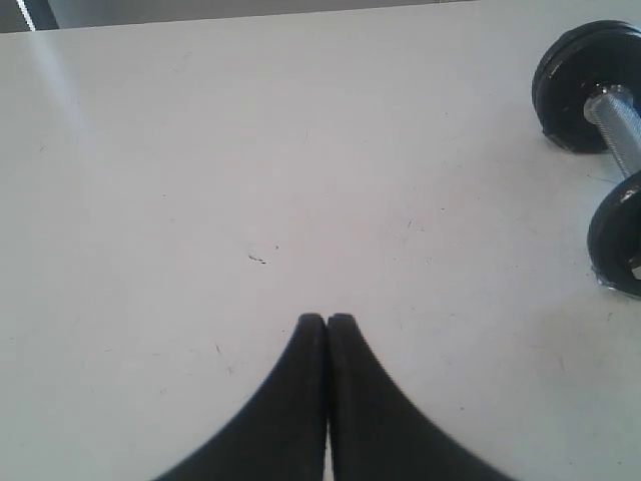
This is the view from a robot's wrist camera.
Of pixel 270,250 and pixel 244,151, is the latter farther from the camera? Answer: yes
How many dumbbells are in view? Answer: There is one dumbbell.
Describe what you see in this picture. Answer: A dumbbell with black ends and a silver metal bar lies at the right side of a scuffed white surface, with dark pointed gripper fingers at the bottom edge.
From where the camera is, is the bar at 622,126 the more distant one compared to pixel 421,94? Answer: no
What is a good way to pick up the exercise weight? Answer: Grip it firmly around the middle of its bar and lift slowly, since it may be heavy.
